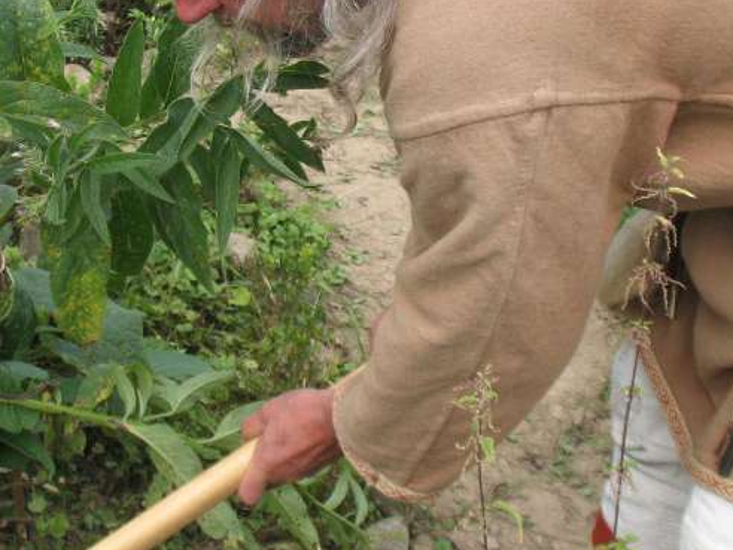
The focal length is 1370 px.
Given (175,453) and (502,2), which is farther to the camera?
(175,453)

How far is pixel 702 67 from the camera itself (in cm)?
165

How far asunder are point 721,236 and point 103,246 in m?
0.94

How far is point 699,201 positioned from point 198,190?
811 millimetres

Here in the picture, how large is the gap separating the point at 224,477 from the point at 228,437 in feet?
1.62

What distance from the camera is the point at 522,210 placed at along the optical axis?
5.26 ft

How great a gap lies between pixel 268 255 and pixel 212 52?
1452 millimetres

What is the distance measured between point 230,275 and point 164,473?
3.15ft

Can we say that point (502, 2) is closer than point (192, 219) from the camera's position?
Yes

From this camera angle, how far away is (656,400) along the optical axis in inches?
88.7

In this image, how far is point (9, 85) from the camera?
1.92m

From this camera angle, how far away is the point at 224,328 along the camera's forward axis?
3232 mm

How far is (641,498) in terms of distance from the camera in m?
2.34

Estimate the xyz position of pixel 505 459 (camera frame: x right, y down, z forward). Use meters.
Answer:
(0.33, 0.44, 3.27)

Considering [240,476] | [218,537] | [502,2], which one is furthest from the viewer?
[218,537]

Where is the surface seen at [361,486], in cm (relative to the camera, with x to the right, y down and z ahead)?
(-1, 44, 286)

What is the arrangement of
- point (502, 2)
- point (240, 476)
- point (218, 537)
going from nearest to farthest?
point (502, 2) → point (240, 476) → point (218, 537)

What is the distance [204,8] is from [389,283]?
1.85 metres

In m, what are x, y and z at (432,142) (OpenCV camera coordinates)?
(0.08, -0.16, 1.60)

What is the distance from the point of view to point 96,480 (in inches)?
110

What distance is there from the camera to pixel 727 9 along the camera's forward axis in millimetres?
1616

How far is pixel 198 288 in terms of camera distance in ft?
10.6

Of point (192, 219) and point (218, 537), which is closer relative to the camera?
point (192, 219)
